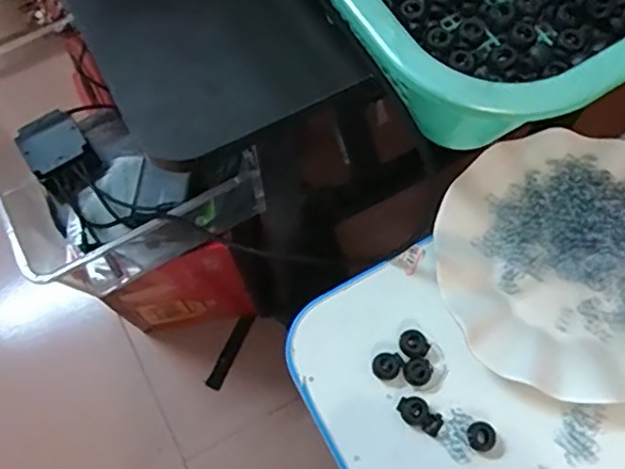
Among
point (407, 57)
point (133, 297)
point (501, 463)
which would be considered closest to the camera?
point (407, 57)

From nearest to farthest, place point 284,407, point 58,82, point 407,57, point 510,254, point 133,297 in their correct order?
point 407,57 < point 510,254 < point 133,297 < point 284,407 < point 58,82

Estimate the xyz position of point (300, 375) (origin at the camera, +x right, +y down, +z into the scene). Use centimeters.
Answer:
(-0.8, 9.3, 41.0)

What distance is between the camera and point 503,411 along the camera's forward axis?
1.303ft

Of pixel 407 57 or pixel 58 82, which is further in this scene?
pixel 58 82

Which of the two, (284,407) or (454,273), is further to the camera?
(284,407)

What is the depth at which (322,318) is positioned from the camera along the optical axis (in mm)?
424

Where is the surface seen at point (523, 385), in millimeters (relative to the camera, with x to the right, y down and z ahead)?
(136, 97, 402)

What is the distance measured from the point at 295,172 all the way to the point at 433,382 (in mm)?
264

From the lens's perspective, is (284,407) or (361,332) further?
(284,407)

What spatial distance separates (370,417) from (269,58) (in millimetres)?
237

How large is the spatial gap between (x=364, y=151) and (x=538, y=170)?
188mm

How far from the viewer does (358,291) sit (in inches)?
16.91

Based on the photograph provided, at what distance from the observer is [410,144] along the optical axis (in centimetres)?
59.0

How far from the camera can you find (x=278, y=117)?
36.5cm

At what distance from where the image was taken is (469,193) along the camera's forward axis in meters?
0.44

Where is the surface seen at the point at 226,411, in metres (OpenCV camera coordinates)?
(-0.145, 0.299, 1.047)

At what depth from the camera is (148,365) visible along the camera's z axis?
1.08 metres

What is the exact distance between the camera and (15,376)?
1.28 m

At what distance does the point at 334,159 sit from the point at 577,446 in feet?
1.06

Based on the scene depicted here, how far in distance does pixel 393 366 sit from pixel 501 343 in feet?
0.23

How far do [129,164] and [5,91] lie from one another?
0.72 meters

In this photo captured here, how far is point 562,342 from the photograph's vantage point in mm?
406
